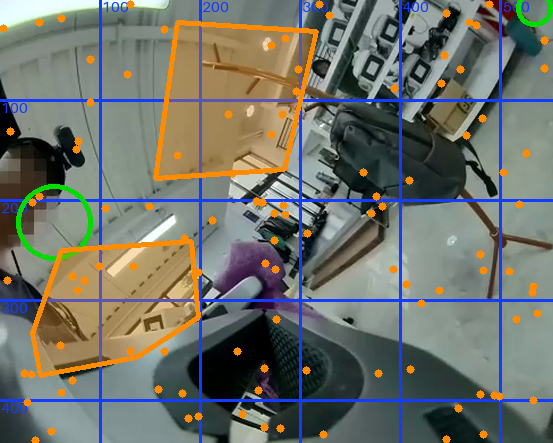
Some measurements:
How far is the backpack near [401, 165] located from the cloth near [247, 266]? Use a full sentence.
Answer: The straight-line distance between the backpack near [401, 165] and the cloth near [247, 266] is 0.49 m.
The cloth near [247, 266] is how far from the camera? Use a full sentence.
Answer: The depth of the cloth near [247, 266] is 0.21 m.
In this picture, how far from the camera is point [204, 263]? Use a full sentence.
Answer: Point [204, 263] lies at roughly 3.76 m from the camera.
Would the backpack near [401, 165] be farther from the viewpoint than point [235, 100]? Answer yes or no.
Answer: no
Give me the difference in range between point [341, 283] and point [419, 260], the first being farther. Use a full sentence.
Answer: Depth-wise, point [341, 283] exceeds point [419, 260] by 1.14 m.
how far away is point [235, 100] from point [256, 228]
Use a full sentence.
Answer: Measured in 3D, the distance from point [256, 228] to point [235, 100] is 3.09 m.
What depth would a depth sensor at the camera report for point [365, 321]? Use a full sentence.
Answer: The depth of point [365, 321] is 1.37 m.
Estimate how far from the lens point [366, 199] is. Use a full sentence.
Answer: The range from the camera to point [366, 199] is 1.97 m.
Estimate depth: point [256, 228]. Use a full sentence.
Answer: From the viewpoint of this photo, point [256, 228] is 4.62 m away.
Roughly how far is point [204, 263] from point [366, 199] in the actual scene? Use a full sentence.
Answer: The 3D distance between point [204, 263] and point [366, 199] comes to 3.54 m.
